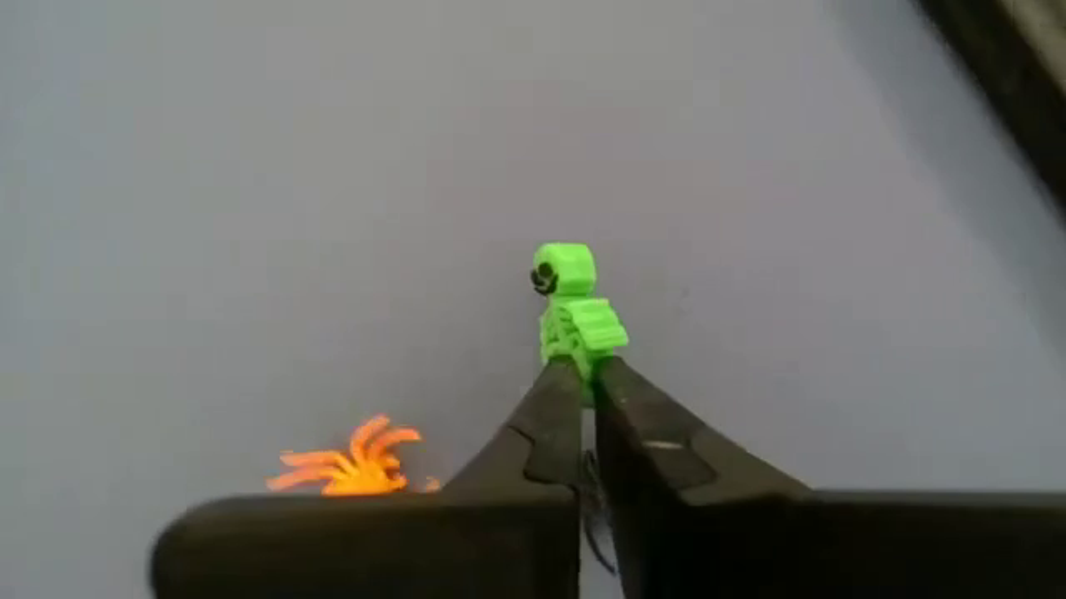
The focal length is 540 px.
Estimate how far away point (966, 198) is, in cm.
14.7
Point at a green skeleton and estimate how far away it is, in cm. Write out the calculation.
Location: (583, 331)
Edge pixels: (540, 337), (610, 307)
Size in pixels = sqrt((610 - 540)^2 + (337 - 307)^2) = 76 px
Real size ≈ 1.6 cm
Depth = focal length * real size / size in pixels = 540 * 1.6 / 76 = 11.4 cm
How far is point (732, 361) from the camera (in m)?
0.13
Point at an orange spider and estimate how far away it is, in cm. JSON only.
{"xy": [360, 476], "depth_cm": 12.1}
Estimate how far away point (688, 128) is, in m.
0.15
